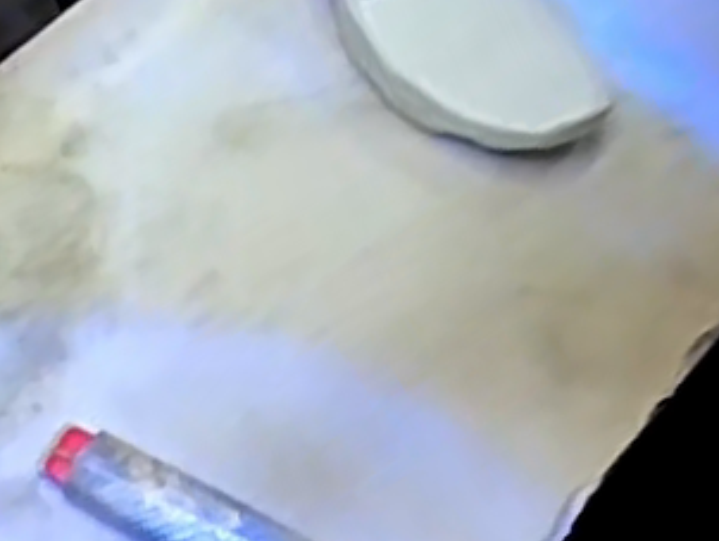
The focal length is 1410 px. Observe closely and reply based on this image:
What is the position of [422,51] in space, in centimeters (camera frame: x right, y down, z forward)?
(2.5, -9.0, 58.7)

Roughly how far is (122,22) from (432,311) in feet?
0.610

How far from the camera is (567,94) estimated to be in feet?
1.890

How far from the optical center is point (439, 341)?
54.3cm

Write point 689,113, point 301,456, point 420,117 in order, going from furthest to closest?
point 689,113 → point 420,117 → point 301,456

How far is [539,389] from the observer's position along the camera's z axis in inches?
21.15

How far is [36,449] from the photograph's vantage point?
1.620ft

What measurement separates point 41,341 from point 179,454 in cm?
6.8

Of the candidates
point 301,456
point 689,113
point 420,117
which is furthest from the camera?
point 689,113

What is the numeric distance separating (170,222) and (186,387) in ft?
0.236

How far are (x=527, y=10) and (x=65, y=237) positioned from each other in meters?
0.218

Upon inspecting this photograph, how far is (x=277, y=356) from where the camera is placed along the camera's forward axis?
52.9 centimetres

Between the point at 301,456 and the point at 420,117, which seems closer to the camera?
the point at 301,456

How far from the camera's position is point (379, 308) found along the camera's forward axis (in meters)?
0.545

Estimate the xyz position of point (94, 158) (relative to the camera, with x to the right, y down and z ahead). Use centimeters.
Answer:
(-10.7, -4.5, 56.1)

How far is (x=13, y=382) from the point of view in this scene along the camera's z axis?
50.5cm

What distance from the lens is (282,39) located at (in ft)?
1.967

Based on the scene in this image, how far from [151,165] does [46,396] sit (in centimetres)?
11.0

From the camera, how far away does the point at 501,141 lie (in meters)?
0.561

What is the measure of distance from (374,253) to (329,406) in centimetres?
6.7

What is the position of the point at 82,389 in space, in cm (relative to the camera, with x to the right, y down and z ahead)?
(-10.1, 4.3, 50.8)

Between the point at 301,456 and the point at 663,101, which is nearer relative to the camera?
the point at 301,456
